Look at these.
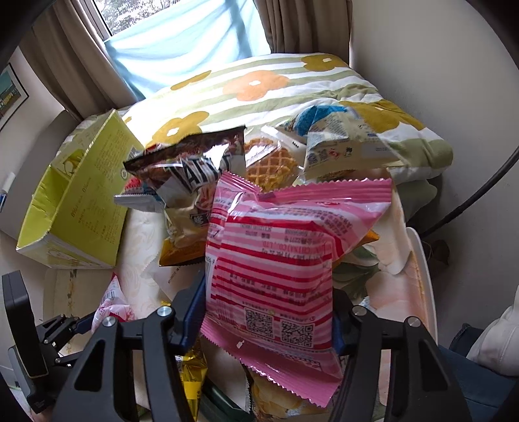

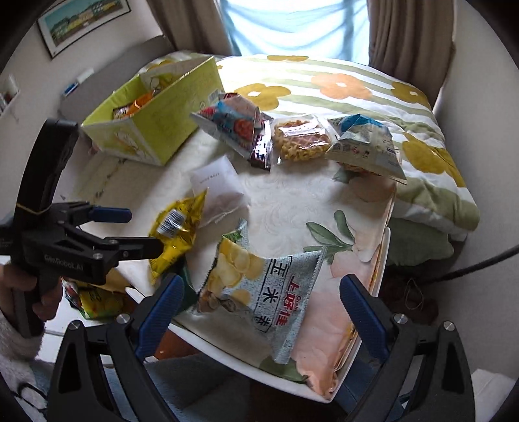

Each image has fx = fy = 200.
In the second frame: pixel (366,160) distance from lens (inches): 8.9
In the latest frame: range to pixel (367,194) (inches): 10.0
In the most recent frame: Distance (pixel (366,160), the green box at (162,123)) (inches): 12.8
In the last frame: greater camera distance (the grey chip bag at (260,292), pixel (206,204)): pixel (206,204)
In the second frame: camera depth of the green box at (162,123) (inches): 11.2
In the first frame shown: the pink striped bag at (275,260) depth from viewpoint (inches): 3.1
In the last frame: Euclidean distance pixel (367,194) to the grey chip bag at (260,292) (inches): 8.1
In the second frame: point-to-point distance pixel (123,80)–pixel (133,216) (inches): 57.8
